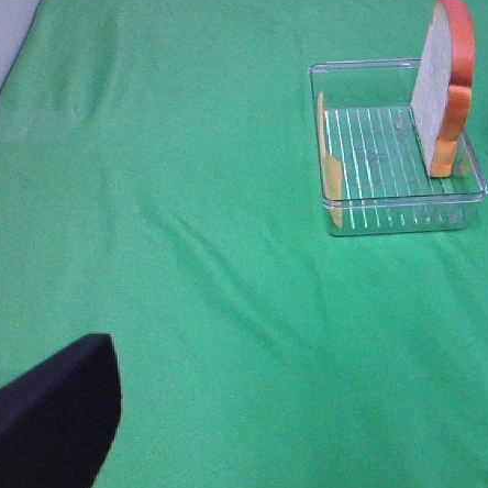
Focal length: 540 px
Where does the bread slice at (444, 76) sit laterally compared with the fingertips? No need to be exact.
0.10 m to the right
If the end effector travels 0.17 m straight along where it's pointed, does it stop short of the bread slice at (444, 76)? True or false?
True
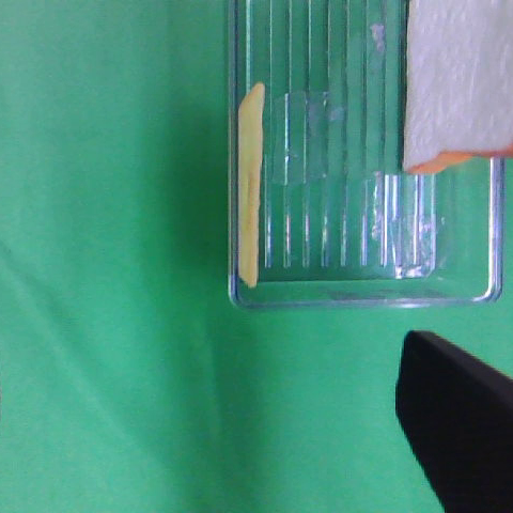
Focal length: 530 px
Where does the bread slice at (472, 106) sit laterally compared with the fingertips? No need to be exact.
0.13 m to the right
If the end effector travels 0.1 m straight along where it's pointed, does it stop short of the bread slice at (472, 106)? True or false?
True
